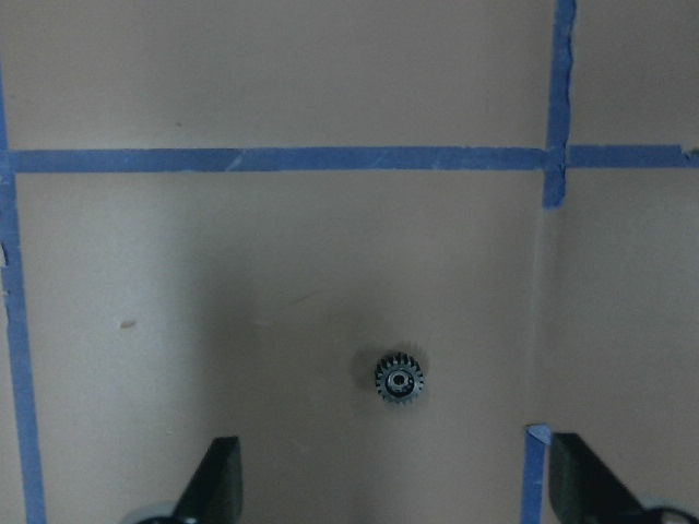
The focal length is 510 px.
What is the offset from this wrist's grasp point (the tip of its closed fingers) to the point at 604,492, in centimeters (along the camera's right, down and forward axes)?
(4.5, -0.6, -4.7)

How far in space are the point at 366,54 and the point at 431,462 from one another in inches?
7.48

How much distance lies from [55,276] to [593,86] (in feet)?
0.83

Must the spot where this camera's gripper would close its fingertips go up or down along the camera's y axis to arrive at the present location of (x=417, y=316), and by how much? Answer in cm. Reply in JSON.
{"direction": "up", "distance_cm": 3.3}

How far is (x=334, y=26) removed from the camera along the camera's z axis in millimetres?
212

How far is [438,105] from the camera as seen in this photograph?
0.711 feet

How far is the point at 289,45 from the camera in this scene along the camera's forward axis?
0.21 meters

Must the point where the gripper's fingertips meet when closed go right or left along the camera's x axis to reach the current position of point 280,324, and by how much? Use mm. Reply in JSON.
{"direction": "left", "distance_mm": 46}

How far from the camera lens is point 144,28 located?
212 mm

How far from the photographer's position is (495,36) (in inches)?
8.36

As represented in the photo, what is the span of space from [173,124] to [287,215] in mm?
62

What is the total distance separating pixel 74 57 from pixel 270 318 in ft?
0.46

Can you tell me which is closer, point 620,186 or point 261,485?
point 620,186

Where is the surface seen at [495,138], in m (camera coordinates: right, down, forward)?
(0.061, -0.053, 0.219)

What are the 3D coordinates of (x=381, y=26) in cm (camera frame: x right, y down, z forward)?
(1.1, -9.8, 21.2)

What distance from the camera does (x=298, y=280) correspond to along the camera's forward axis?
0.751ft

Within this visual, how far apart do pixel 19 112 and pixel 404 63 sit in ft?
0.55

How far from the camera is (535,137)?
0.22 meters

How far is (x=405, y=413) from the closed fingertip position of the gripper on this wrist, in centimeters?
8.1

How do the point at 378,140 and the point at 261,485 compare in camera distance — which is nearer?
the point at 378,140

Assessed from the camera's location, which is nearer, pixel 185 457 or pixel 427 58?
pixel 427 58

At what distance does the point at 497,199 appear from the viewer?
0.22m

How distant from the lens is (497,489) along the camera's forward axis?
0.25 m

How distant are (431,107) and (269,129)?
0.232ft

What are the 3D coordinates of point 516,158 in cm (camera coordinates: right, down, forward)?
(7.1, -4.5, 22.0)
